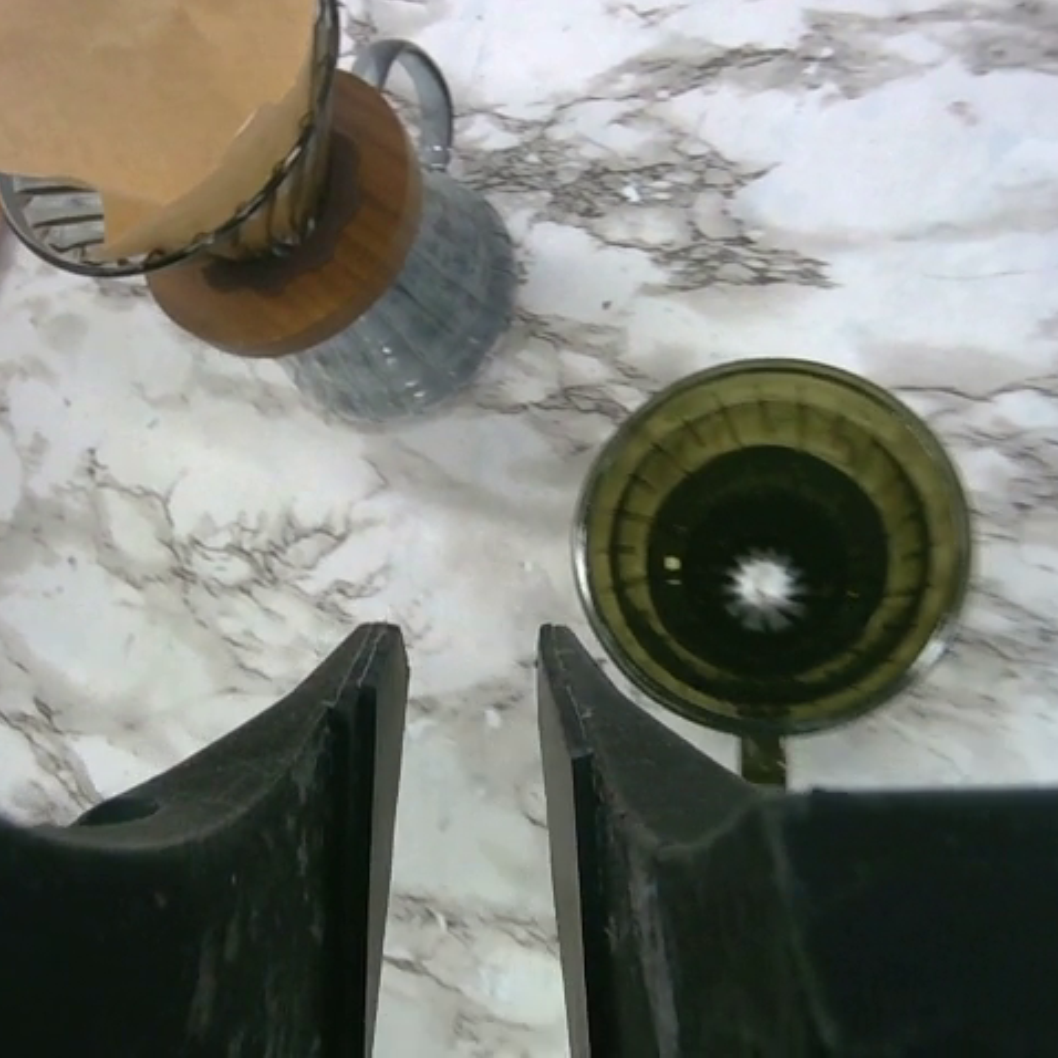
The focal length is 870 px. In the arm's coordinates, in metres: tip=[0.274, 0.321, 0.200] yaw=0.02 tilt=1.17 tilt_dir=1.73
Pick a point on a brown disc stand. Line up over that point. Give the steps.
Brown disc stand: pixel (268, 306)
Where the gripper would land: (640, 716)
Offset right in the image ~ -0.092 m
Offset up in the image ~ 0.121 m
Image right, in the arm's axes = (cos(yaw), sin(yaw)) = (cos(0.02), sin(0.02)) = (1.000, 0.020)
Image up, in the arm's axes = (-sin(yaw), cos(yaw)) = (-0.020, 1.000)
Move = offset right * image right + offset up * image up = -0.092 * (1.000, 0.020) + 0.121 * (-0.020, 1.000) = (-0.094, 0.119) m
New position = tip + move = (0.274, 0.321) + (-0.094, 0.119) = (0.180, 0.440) m
Length of the move = sqrt((-0.094)**2 + 0.119**2) = 0.152 m
Lined up before moving (within 0.02 m)? 0.152 >= 0.02, so no
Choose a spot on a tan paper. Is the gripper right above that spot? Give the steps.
Tan paper: pixel (63, 71)
Where the gripper would land: (640, 716)
Offset right in the image ~ -0.126 m
Offset up in the image ~ 0.171 m
Image right, in the arm's axes = (cos(yaw), sin(yaw)) = (cos(0.02), sin(0.02)) = (1.000, 0.020)
Image up, in the arm's axes = (-sin(yaw), cos(yaw)) = (-0.020, 1.000)
Move = offset right * image right + offset up * image up = -0.126 * (1.000, 0.020) + 0.171 * (-0.020, 1.000) = (-0.129, 0.168) m
New position = tip + move = (0.274, 0.321) + (-0.129, 0.168) = (0.145, 0.489) m
Length of the move = sqrt((-0.129)**2 + 0.168**2) = 0.212 m
Lined up (within 0.02 m)? 0.212 >= 0.02, so no
